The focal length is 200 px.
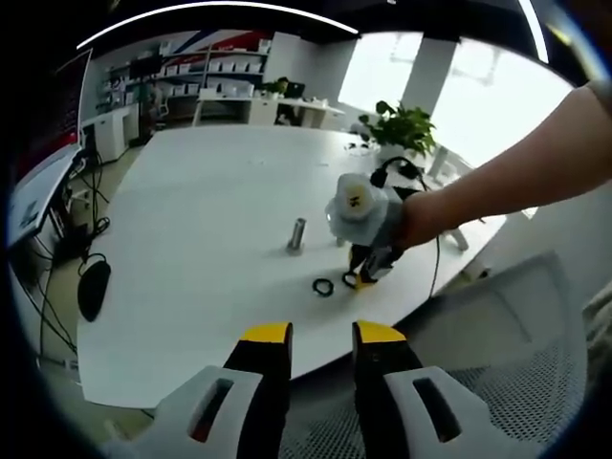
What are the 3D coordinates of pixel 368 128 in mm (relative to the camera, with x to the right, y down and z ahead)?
(243, -519, 889)

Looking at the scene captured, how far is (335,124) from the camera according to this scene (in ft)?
10.381

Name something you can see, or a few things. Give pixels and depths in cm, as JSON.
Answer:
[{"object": "potted plant", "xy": [406, 125], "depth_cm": 83.7}, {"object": "washer", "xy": [322, 286], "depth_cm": 32.7}, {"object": "stud", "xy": [296, 234], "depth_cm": 34.1}]

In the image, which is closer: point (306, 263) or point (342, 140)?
point (306, 263)

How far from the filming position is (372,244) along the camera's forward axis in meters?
0.225

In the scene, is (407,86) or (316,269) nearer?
(316,269)

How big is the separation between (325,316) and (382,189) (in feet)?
0.644

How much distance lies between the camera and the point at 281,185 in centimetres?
54.1

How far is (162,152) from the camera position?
1.844 feet

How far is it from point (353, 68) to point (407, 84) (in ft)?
5.202

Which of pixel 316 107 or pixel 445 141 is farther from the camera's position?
pixel 316 107

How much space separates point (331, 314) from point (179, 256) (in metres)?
0.273

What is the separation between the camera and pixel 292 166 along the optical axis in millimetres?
653

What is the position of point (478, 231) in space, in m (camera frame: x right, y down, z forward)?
(0.716, -0.008, 0.707)

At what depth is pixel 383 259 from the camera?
9.74 inches

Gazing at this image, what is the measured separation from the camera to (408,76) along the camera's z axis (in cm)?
218.9

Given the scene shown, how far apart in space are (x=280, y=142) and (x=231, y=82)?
447.2 centimetres

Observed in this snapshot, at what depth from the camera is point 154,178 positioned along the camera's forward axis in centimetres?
43.3
